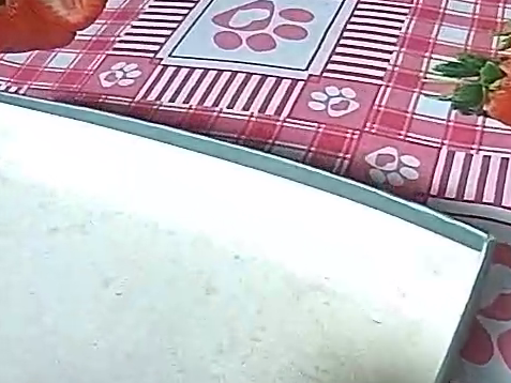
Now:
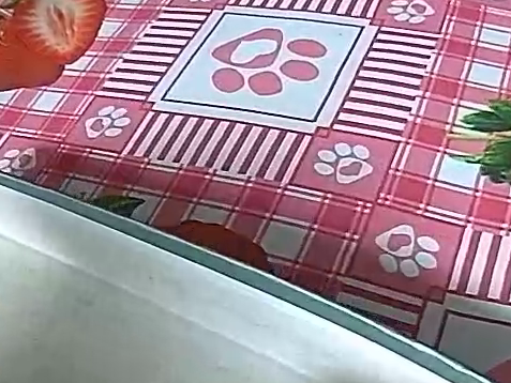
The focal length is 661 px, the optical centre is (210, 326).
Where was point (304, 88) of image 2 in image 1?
[296, 45]
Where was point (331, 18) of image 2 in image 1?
out of view
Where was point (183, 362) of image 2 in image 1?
[204, 253]
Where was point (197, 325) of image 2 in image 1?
[215, 222]
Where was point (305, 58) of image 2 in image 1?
[295, 22]
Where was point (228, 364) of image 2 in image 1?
[244, 252]
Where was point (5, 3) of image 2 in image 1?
out of view
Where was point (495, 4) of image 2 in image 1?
out of view
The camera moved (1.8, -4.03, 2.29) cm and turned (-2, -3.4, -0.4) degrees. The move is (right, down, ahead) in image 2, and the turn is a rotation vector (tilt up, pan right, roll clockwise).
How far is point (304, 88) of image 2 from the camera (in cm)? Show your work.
Match in image 1: (296, 45)
Lens distortion: too large to triangulate
Depth by eye ≈ 23.3 cm
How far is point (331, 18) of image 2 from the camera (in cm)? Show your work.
Match in image 1: out of view, so can't triangulate
Depth by eye ≈ 25.2 cm
